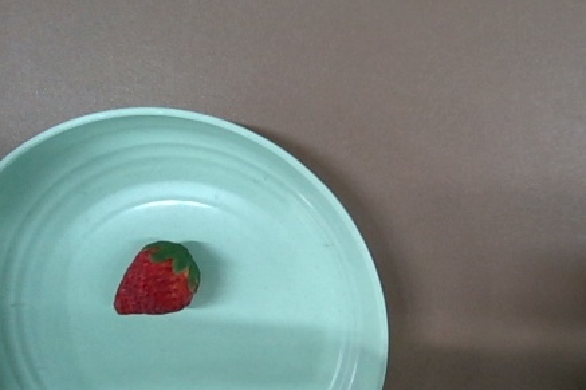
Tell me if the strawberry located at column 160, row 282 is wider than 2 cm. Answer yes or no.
Yes
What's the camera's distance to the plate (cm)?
Approx. 25.2 cm
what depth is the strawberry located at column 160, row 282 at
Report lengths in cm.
Approx. 21.8 cm
